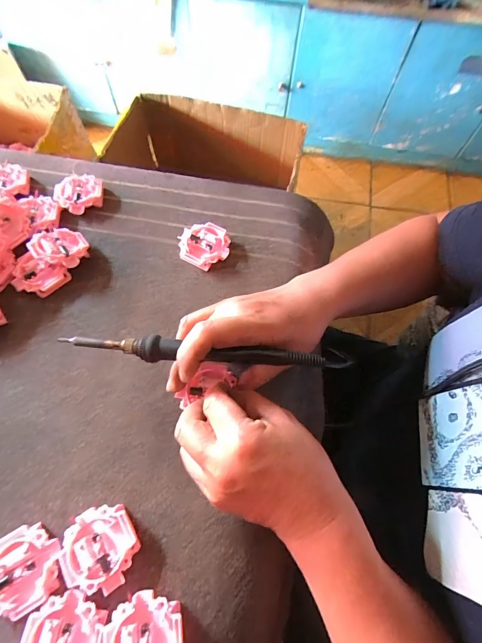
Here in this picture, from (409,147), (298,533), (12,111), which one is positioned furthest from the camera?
(409,147)

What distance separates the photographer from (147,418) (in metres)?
0.296

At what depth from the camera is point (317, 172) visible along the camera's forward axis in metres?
1.349

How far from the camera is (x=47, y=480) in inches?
10.84

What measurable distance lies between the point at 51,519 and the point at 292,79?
135.1 cm

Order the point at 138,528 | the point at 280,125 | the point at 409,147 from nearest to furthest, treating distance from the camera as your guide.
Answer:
1. the point at 138,528
2. the point at 280,125
3. the point at 409,147

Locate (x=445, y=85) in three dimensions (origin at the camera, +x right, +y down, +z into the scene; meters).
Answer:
(0.671, -0.774, 1.088)

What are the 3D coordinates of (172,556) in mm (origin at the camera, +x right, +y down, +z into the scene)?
(-52, 178, 253)

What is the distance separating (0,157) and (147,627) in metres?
0.529

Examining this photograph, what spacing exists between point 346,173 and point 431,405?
4.145 ft

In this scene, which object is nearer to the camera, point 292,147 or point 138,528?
point 138,528

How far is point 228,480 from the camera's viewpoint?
21.5 centimetres

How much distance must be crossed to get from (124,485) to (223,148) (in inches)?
31.92

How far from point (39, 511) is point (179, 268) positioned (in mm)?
249

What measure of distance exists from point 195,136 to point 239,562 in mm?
856

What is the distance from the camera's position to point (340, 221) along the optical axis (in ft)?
4.054

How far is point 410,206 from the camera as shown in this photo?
1.315 metres

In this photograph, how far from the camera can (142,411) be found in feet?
0.978

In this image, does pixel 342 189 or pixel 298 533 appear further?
pixel 342 189

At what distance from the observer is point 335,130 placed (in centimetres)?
126.4

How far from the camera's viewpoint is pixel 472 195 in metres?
1.371

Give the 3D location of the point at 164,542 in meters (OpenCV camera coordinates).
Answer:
(-0.059, 0.171, 0.257)

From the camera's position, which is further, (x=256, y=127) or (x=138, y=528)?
(x=256, y=127)
